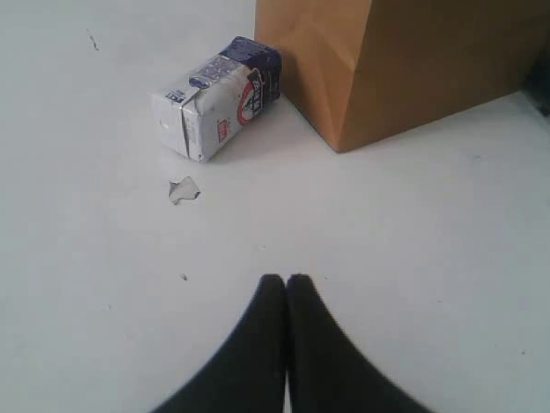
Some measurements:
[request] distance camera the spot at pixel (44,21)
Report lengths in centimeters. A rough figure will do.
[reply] 45
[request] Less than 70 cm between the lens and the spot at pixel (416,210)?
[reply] yes
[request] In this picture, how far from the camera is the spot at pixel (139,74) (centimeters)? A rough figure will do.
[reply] 40
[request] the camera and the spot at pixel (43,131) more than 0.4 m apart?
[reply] no
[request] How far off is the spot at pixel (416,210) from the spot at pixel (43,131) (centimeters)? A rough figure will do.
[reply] 28
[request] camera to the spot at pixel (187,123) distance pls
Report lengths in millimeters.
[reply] 300
